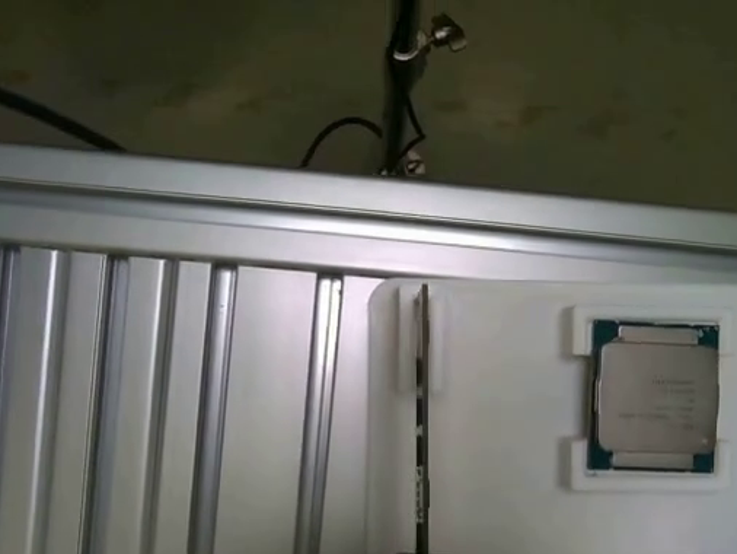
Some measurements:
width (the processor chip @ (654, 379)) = 4.4 cm
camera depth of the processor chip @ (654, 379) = 19.9 cm
